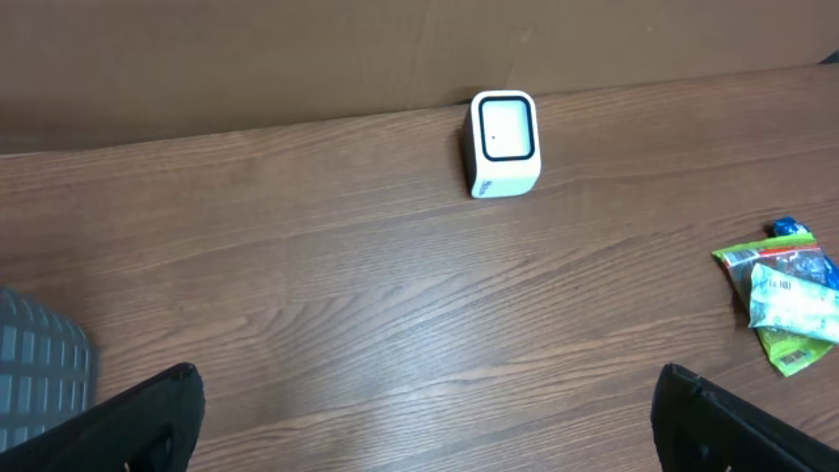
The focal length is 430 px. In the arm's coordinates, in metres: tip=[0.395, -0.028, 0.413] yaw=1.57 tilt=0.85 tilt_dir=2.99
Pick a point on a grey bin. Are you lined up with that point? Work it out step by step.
Grey bin: pixel (47, 353)
Spot straight below the gripper: (359, 404)
Gap right in the image: about -0.269 m
Gap up in the image: about 0.036 m
Image right, in the arm's axes = (cos(yaw), sin(yaw)) = (cos(1.57), sin(1.57)) = (0.001, 1.000)
Image up, in the arm's axes = (-sin(yaw), cos(yaw)) = (-1.000, 0.001)
Move = gap right * image right + gap up * image up = -0.269 * (0.001, 1.000) + 0.036 * (-1.000, 0.001) = (-0.036, -0.269) m
New position = tip + move = (0.395, -0.028) + (-0.036, -0.269) = (0.359, -0.297) m
Length of the move = sqrt((-0.036)^2 + (-0.269)^2) = 0.271 m
Lined up (within 0.02 m)? 0.271 >= 0.02, so no
